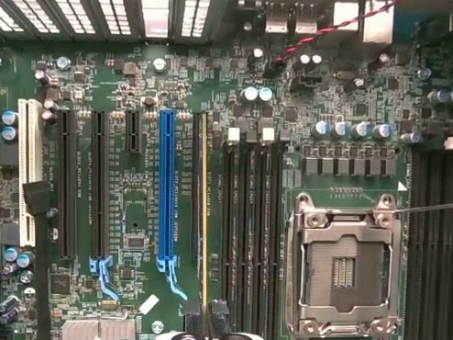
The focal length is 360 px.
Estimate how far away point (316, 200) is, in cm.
23.2
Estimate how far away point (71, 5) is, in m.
0.172
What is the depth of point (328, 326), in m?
0.233
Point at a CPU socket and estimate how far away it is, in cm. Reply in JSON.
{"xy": [343, 252], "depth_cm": 23.2}
